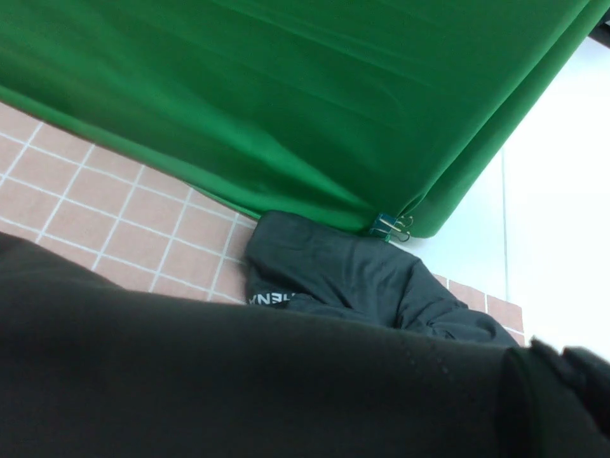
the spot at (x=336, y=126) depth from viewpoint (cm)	49
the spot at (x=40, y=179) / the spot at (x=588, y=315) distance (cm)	58
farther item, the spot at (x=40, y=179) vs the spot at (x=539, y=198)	spot at (x=539, y=198)
